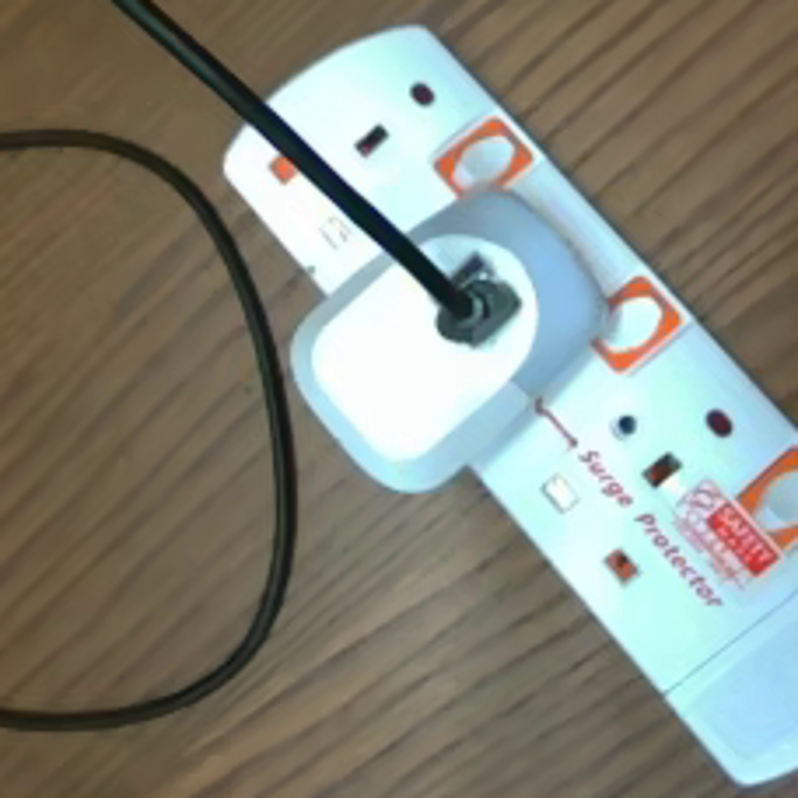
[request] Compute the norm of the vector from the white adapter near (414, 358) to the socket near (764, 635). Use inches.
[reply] 4.1in
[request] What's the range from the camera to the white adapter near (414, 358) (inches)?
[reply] 9.9in
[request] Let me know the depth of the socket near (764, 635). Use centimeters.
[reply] 26.0cm
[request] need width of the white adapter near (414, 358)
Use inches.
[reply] 1.8in
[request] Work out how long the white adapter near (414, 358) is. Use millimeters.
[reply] 67mm
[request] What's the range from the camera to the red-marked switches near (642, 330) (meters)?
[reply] 0.273m
